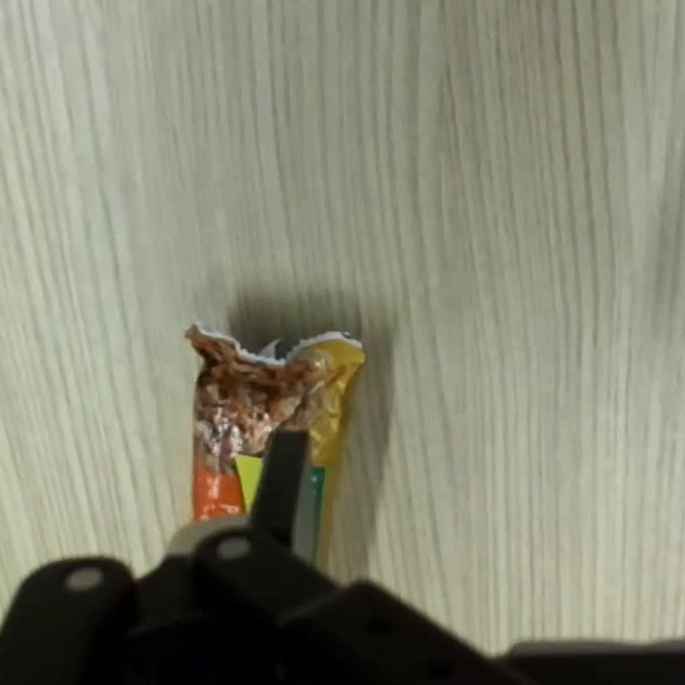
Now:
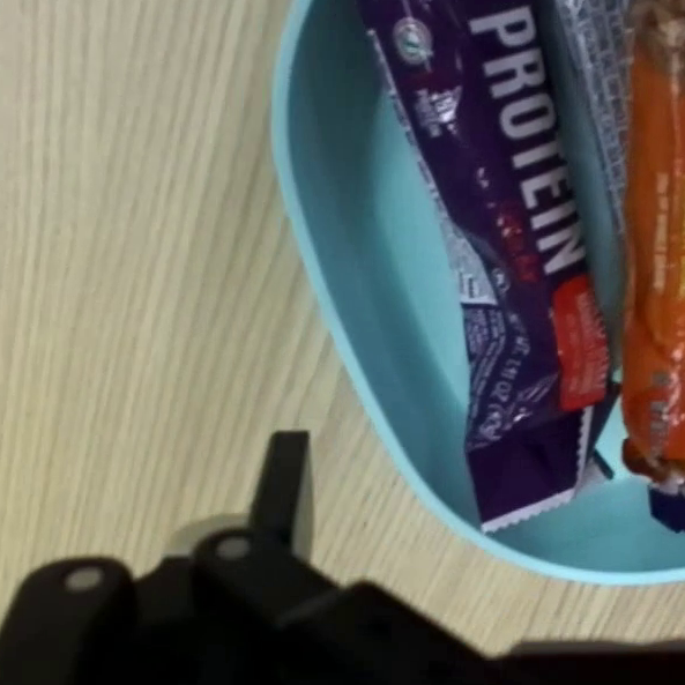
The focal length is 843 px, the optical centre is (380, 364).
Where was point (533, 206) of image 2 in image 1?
out of view
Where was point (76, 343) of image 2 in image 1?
[651, 408]
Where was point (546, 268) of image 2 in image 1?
out of view
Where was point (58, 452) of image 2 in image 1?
[647, 534]
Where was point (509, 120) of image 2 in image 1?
out of view
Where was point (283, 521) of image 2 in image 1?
on the gripper
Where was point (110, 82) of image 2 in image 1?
[651, 113]
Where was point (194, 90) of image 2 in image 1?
out of view
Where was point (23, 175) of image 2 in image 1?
[567, 247]
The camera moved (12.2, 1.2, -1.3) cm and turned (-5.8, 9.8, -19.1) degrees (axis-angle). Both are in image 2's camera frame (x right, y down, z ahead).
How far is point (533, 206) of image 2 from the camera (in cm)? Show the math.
In image 1: out of view, so can't triangulate
Depth ~ 18.5 cm
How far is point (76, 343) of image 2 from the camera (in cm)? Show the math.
In image 1: (651, 408)
Lens distortion: small
With the camera's turn undone = (651, 408) rotated by (5.8, -9.8, 19.1) degrees = (486, 383)
Disparity in x = 486 - 76 = 410 px
Pixels from centre = 486 - 380 = 106 px
Depth = (focal length * move right - pixels from centre * move ahead) / disparity = (843 * 12.2 - 106 * (-1.3)) / 410 = (10284.6 - (-137.8)) / 410 = 10422.4 / 410 = 25.4 cm
